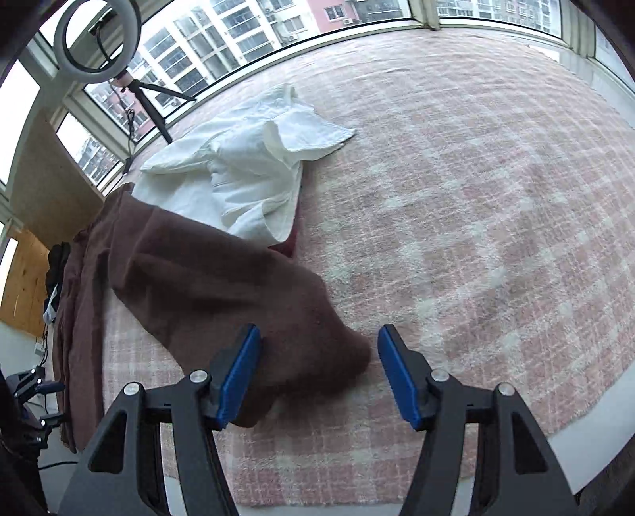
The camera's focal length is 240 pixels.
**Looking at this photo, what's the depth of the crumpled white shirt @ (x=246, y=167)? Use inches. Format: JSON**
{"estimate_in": 6.8}

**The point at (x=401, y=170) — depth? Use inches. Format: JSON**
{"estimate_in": 6.6}

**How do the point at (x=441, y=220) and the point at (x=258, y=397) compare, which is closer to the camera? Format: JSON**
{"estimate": "point at (x=258, y=397)"}

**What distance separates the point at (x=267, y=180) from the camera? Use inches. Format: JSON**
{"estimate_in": 6.9}

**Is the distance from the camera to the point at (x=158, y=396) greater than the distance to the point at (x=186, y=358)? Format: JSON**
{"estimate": false}

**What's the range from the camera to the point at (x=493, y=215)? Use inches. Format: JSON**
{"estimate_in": 5.1}

